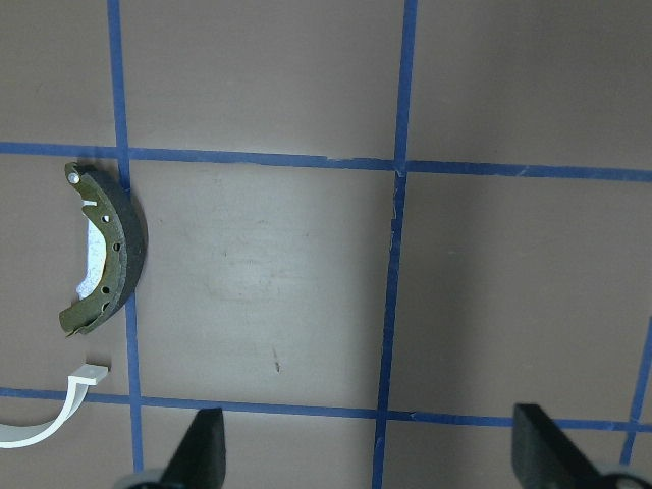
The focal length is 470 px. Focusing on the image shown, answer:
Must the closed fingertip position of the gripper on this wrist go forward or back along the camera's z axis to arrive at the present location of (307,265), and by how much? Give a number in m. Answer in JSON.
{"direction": "forward", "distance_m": 0.265}

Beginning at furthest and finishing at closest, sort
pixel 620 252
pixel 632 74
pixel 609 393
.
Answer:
pixel 609 393 > pixel 620 252 > pixel 632 74

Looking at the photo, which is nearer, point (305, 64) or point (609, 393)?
point (305, 64)

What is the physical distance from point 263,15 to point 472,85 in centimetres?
17.8

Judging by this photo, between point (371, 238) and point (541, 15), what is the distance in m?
0.223

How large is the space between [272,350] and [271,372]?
22 millimetres

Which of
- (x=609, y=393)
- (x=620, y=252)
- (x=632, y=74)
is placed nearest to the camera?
(x=632, y=74)

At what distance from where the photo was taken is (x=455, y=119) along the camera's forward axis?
392 mm

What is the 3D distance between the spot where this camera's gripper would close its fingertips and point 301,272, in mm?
271

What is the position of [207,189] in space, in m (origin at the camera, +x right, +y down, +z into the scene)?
(-0.106, -0.049, 0.412)

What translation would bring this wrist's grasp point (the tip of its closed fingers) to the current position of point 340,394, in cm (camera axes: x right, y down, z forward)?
(-0.1, 8.5, 29.3)

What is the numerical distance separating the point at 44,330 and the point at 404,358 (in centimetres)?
34.3

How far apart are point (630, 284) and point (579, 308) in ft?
0.157

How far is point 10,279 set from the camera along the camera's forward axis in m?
0.438

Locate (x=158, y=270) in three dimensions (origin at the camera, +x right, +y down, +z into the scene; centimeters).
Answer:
(-15.5, 2.2, 43.1)

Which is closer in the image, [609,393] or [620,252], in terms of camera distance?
[620,252]

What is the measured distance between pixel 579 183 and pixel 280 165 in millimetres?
254

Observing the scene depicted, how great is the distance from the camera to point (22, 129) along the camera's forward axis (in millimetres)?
406

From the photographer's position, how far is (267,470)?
47.5 centimetres

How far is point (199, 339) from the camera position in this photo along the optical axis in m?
0.445

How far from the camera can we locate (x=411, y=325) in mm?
435

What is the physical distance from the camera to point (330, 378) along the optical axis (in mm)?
450

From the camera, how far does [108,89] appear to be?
0.396 m

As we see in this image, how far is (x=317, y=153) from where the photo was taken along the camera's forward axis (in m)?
0.402

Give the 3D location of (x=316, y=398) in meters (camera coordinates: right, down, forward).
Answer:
(-0.012, 0.147, 0.455)

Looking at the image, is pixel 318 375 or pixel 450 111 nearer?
pixel 450 111

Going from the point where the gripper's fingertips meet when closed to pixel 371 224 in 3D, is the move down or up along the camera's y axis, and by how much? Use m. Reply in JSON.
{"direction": "up", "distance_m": 0.077}
